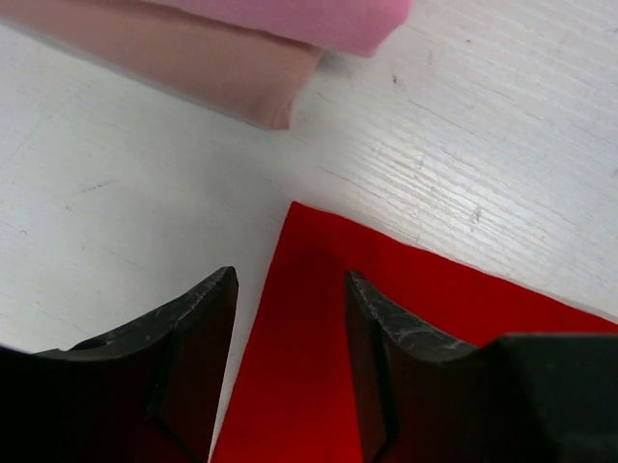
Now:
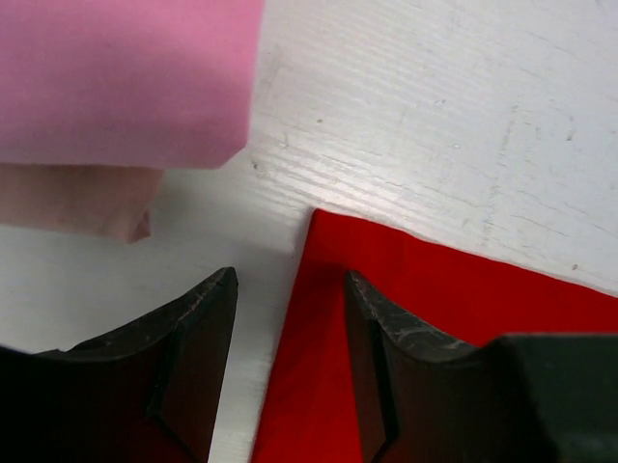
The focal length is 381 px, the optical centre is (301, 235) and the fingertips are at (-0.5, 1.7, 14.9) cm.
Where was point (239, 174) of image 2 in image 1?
[379, 85]
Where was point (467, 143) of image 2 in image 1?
out of view
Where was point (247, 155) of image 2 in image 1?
[389, 68]
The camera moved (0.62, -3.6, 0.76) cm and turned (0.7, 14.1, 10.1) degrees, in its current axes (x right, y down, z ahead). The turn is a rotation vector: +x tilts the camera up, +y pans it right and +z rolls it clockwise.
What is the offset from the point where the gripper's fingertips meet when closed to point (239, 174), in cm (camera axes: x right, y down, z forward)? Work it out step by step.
Same point in image 1: (379, 85)
Lens distortion: small
With the camera's turn undone = (379, 85) rotated by (-0.7, -14.1, -10.1) degrees = (258, 89)
Parallax in y = 89 − 174 = -85 px
Pixels from centre = 89 − 235 = -146 px
Depth = (focal length × move down − pixels from centre × move ahead) ÷ parallax = (381 × (-3.6) − (-146) × 0.76) ÷ (-85) = (-1371.6 − (-110.96)) ÷ (-85) = -1260.64 ÷ (-85) = 14.8 cm
Right of the camera = (x − centre x) × depth ÷ focal length = (239 − 301) × 14.8 ÷ 381 = -2.4 cm
Down from the camera = (y − centre y) × depth ÷ focal length = (174 − 235) × 14.8 ÷ 381 = -2.4 cm
From the fingertips = (right, down, depth) − fingertips = (-2.4, -2.4, 14.8) − (-0.5, 1.7, 14.9) = (-1.9, -4.1, -0.1) cm
Would the fingertips close on that exact spot? no
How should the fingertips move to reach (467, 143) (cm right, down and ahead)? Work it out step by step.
Same point in image 1: out of view, so can't triangulate
Depth by eye ≈ 16.4 cm
Right of the camera = (x − centre x) × depth ÷ focal length = (467 − 301) × 16.4 ÷ 381 = 7.1 cm
Down from the camera = (y − centre y) × depth ÷ focal length = (143 − 235) × 16.4 ÷ 381 = -4.0 cm
From the fingertips = (right, down, depth) − fingertips = (7.1, -4.0, 16.4) − (-0.5, 1.7, 14.9) = (7.6, -5.7, 1.5) cm
Would the fingertips close on that exact spot? no
